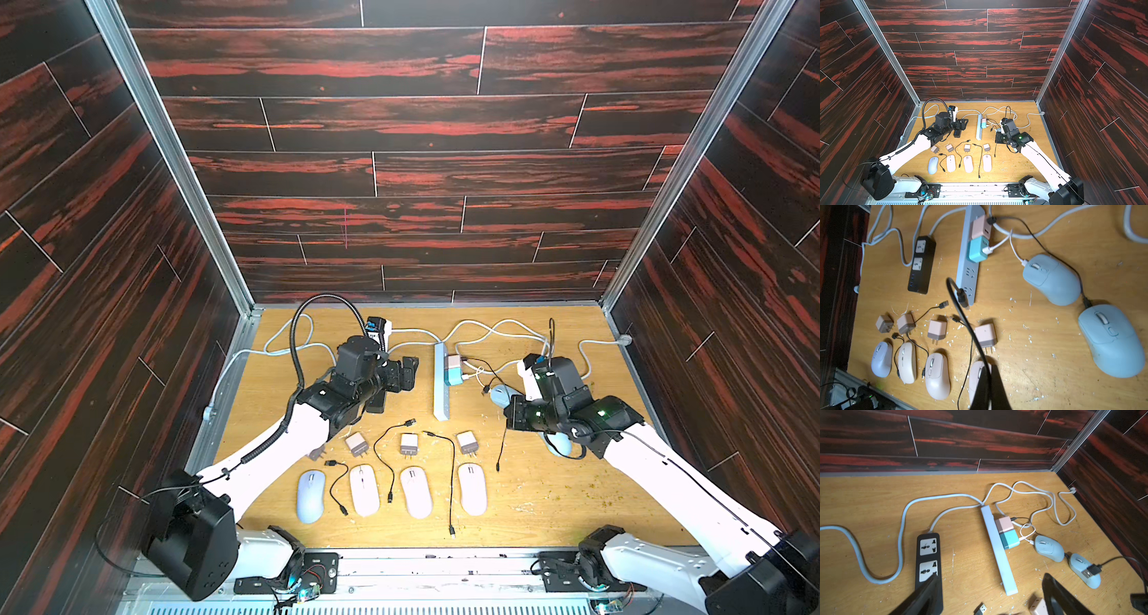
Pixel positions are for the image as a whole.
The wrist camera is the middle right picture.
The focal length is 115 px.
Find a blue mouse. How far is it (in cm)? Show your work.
Location: (1050, 279)
Opposite edges: (1030, 260), (1076, 299)
Span in pixels = √((1076 − 1030)² + (299 − 260)²) = 60 px
Real span ≈ 10.9 cm
Distance from the camera = focal length × real span / span in pixels = 115 × 10.9 / 60 = 20.9 cm
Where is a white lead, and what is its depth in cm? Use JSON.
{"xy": [988, 249], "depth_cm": 22.9}
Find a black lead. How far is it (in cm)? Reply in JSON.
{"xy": [1086, 302], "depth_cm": 20.6}
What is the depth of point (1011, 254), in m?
0.27
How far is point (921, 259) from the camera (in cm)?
33.2
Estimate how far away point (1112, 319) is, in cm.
17.3
